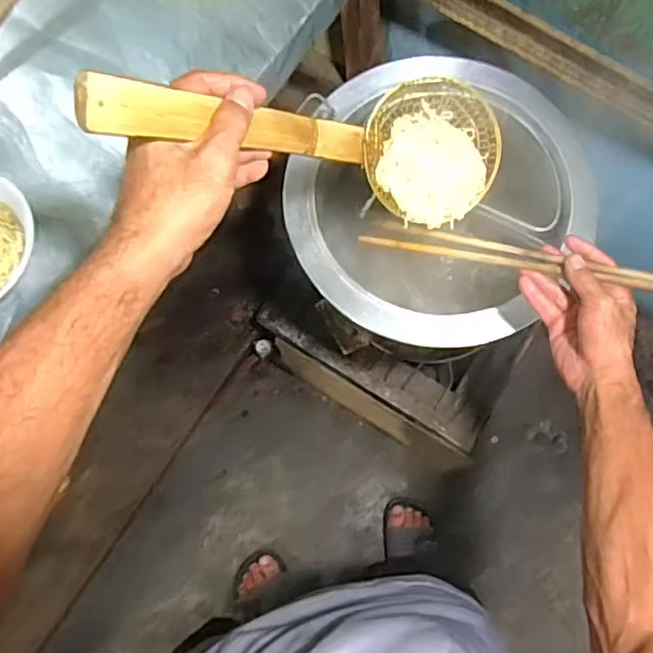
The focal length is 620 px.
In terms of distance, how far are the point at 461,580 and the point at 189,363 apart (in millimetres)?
712

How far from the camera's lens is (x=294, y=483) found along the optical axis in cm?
143.5

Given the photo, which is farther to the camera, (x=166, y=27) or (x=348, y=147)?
(x=166, y=27)

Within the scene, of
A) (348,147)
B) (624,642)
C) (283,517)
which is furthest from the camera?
(283,517)

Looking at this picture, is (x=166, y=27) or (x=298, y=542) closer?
(x=166, y=27)

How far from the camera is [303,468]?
56.55 inches

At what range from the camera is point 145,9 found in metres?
0.770

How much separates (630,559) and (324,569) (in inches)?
40.40

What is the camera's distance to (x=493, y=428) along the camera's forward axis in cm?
136.4

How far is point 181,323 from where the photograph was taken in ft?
4.295

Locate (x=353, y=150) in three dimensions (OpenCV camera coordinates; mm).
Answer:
(28, -178, 615)

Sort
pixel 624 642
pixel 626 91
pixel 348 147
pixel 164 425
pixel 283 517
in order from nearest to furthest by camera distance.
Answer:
pixel 624 642 → pixel 348 147 → pixel 626 91 → pixel 164 425 → pixel 283 517

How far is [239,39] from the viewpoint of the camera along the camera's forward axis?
2.464 ft

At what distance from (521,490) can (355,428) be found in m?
0.386

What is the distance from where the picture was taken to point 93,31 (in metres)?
0.762

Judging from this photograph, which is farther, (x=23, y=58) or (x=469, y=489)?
(x=469, y=489)

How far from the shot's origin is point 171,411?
50.74 inches

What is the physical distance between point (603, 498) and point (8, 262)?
586mm

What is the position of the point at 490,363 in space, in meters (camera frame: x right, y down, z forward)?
(0.292, 0.064, 1.082)

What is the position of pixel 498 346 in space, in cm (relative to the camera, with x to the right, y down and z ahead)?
(30.7, 3.4, 108.0)

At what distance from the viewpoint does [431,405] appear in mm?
1100

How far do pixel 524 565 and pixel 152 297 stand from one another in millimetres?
1171

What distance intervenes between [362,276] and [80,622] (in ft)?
3.233
